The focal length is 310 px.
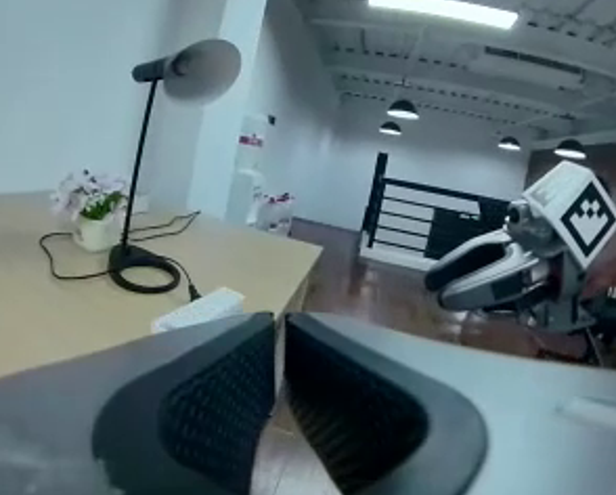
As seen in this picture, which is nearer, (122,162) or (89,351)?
(89,351)

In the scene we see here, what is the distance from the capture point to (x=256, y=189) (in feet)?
6.847

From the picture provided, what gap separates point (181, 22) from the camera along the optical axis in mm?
1144

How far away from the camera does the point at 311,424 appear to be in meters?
0.110

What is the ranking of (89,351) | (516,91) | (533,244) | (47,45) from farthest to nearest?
(516,91), (47,45), (89,351), (533,244)

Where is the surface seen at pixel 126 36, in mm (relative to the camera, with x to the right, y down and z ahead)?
(-699, -780, 904)

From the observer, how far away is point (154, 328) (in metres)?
0.442

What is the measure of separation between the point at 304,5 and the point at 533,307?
3.326 meters

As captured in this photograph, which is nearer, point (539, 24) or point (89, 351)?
point (89, 351)

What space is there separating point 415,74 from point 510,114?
4.692 feet

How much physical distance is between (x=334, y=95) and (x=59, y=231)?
3.917 meters

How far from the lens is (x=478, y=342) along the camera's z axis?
2.263 m

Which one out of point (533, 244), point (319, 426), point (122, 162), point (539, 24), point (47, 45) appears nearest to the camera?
point (319, 426)

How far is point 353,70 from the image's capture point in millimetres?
3603

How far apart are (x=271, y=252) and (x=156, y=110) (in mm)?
933

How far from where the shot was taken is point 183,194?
138.8 cm

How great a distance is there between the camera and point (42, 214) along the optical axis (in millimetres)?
698

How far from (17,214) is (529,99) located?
4.839 meters

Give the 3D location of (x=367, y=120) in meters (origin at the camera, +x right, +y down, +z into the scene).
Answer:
(0.825, -1.628, 3.938)

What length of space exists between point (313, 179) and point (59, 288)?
12.695 feet

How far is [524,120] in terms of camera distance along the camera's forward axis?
12.042 feet

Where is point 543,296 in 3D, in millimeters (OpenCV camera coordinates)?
(226, 59, 287)

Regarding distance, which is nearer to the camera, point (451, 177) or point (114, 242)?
point (114, 242)
